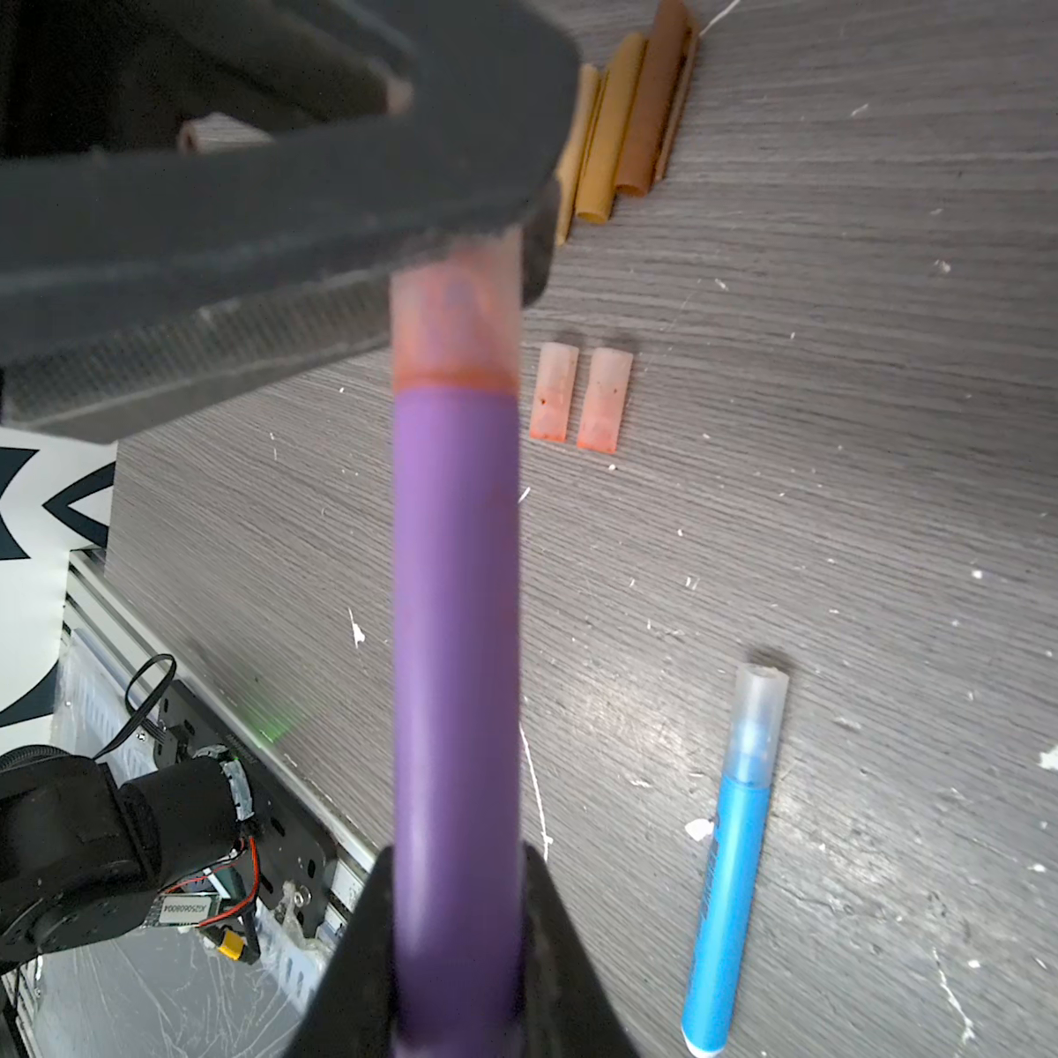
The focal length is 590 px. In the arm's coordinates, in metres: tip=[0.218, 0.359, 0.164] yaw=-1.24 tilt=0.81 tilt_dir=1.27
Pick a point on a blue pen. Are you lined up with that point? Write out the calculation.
Blue pen: pixel (760, 685)
Spot straight below the gripper: (738, 688)
Offset right in the image ≈ 0.007 m
Offset up in the image ≈ 0.003 m
Image right, in the arm's axes = (cos(yaw), sin(yaw)) = (cos(-1.24), sin(-1.24)) = (0.325, -0.946)
Image up, in the arm's axes = (-sin(yaw), cos(yaw)) = (0.946, 0.325)
Move = offset right × image right + offset up × image up = 0.007 × (0.325, -0.946) + 0.003 × (0.946, 0.325) = (0.005, -0.006) m
New position = tip + move = (0.218, 0.359) + (0.005, -0.006) = (0.223, 0.353) m
Length of the move = √(0.005² + (-0.006)²) = 0.008 m
Lined up (within 0.02 m)? 0.008 < 0.02, so yes
